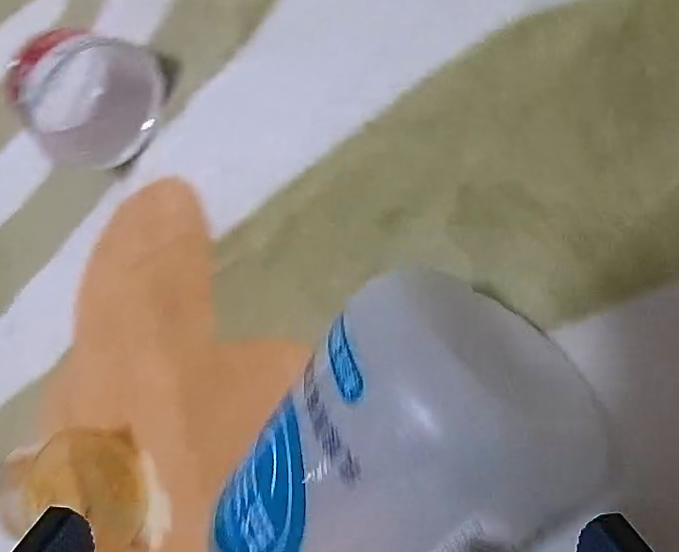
> How far does the spot seen at (403, 473) lie from the point of view of this shot?
9.6 centimeters
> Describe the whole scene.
A whitish translucent container with blue printing lies on a soft-looking fabric patterned in green, white and orange. A small clear round object with some red on it sits toward the upper left, and a yellowish round item is at the lower left. Dark gripper tips show at the bottom corners.
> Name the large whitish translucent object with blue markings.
A plastic bottle or container
> How far is the spot at pixel (91, 251) from me, looking through this camera?
29.0 centimeters
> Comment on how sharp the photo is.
The photo is soft and somewhat blurry, so the printed text is hard to read.
> Give me the range from the camera to the spot at pixel (629, 456).
10.9 centimeters
